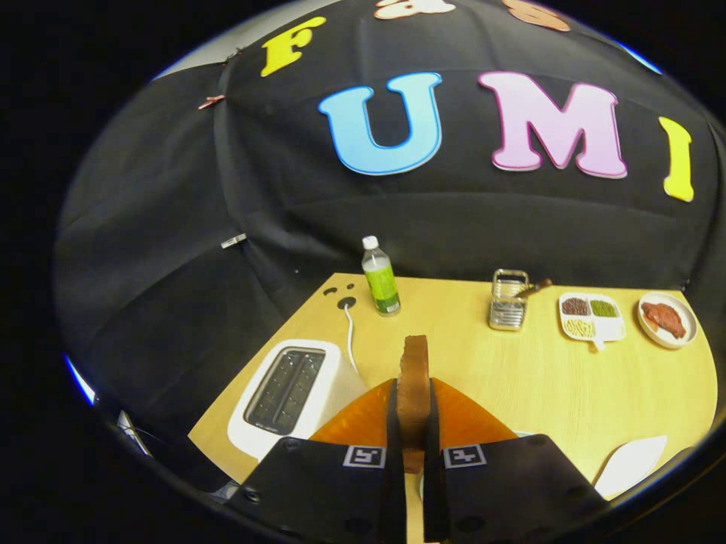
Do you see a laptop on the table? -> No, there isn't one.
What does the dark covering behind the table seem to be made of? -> Black fabric.
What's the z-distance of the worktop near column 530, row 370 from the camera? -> Approximately 33.5cm.
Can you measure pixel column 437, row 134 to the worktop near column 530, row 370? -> Approximately 62.4cm.
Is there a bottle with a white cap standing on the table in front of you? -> Yes, there is.
